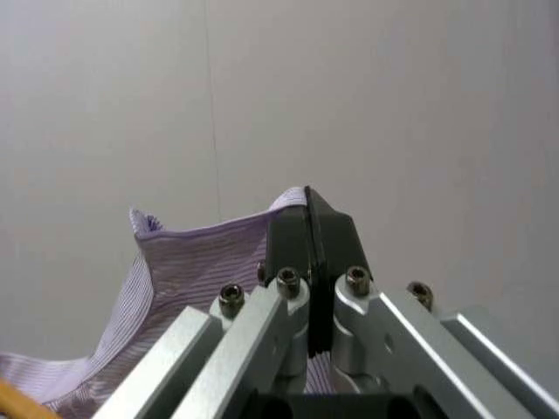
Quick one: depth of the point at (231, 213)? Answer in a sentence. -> The point at (231, 213) is at a depth of 25.2 inches.
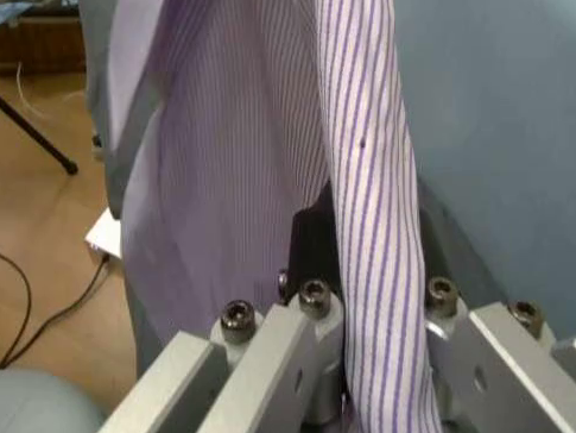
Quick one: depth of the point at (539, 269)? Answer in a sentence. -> The point at (539, 269) is at a depth of 24.2 inches.
